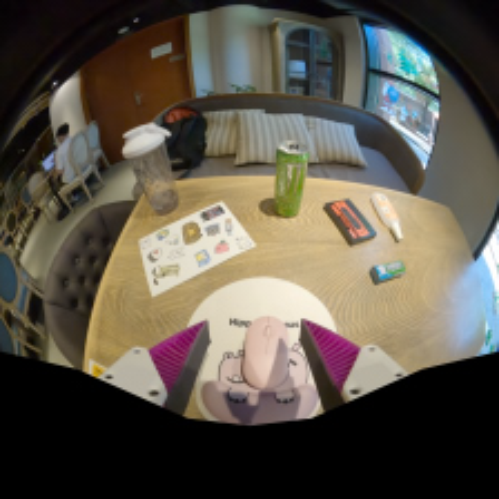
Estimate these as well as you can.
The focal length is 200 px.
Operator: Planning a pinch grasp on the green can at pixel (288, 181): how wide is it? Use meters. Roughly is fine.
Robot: 0.05 meters
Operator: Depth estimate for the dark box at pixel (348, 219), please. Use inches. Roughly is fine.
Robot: 15 inches
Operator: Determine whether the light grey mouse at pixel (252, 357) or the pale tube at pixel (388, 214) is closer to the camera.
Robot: The light grey mouse
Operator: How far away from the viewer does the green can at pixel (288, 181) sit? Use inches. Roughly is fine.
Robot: 13 inches
